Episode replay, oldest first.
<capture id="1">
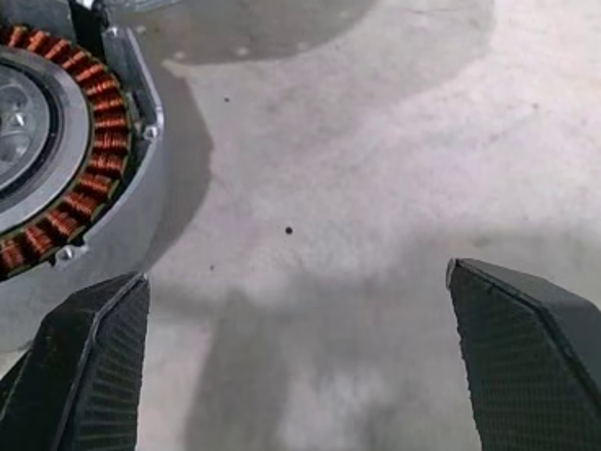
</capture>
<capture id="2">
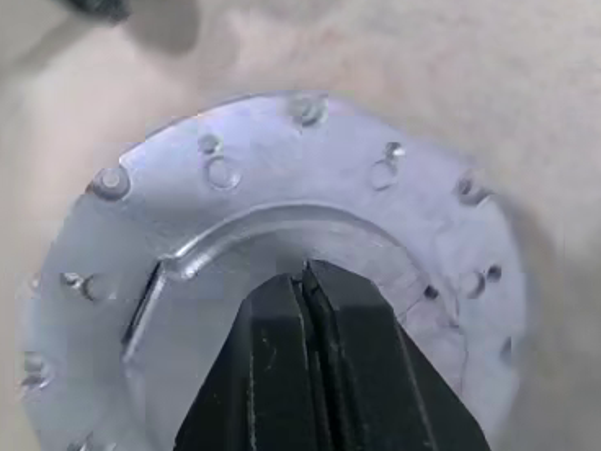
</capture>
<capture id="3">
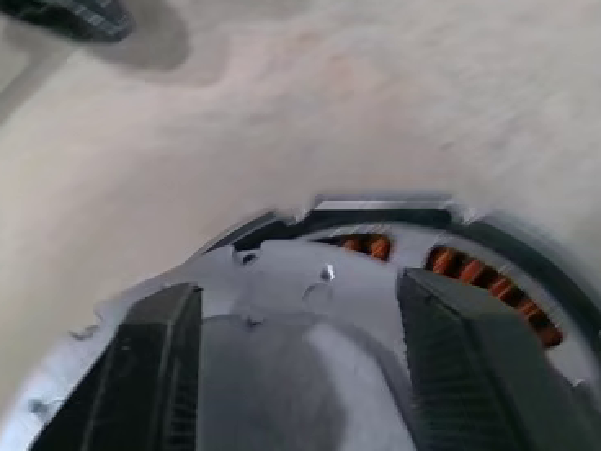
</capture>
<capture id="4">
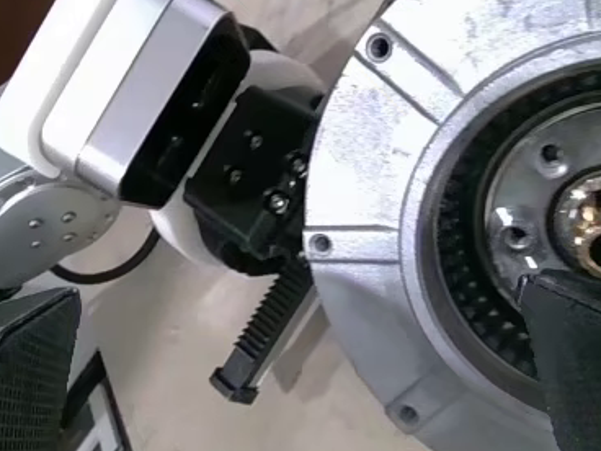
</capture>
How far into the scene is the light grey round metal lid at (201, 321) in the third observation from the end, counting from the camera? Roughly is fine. Approx. 4 inches
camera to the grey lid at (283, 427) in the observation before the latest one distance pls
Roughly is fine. Approx. 4 inches
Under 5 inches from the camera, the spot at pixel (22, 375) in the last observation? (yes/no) Yes
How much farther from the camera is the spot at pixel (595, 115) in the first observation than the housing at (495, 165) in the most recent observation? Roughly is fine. 3 inches
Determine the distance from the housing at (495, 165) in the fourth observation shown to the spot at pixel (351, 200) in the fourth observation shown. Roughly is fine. Approx. 1 inch
